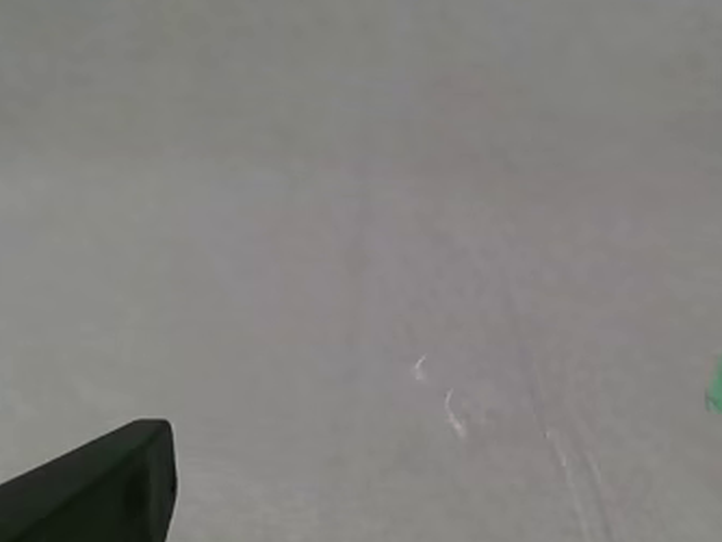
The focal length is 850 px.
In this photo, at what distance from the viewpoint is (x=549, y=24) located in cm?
26.9

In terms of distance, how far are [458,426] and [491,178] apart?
77 millimetres

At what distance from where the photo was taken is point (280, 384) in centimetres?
26.0

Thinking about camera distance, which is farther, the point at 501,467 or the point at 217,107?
the point at 217,107

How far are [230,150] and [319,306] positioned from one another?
57 millimetres

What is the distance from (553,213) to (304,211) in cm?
7.7

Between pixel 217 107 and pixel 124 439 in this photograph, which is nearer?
pixel 124 439

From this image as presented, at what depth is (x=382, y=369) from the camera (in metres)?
0.258

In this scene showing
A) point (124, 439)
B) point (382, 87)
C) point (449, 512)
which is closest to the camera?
point (124, 439)

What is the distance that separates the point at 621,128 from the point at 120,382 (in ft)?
0.571

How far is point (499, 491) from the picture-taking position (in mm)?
249

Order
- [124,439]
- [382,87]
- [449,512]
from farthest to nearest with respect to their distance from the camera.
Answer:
[382,87] > [449,512] > [124,439]

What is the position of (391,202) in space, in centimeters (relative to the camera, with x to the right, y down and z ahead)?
(1.0, -2.1, 26.6)

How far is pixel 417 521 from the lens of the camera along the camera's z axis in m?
0.250

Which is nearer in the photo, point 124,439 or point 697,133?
point 124,439

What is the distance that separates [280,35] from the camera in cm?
27.7

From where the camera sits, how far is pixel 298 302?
264 mm

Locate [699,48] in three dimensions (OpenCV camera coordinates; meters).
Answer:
(0.106, -0.070, 0.263)

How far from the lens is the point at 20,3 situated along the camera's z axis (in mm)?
286

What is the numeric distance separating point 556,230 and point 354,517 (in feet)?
0.350

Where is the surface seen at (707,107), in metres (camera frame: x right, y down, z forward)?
(0.108, -0.051, 0.260)

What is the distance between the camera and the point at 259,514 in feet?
0.837

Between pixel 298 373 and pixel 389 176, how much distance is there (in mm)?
67
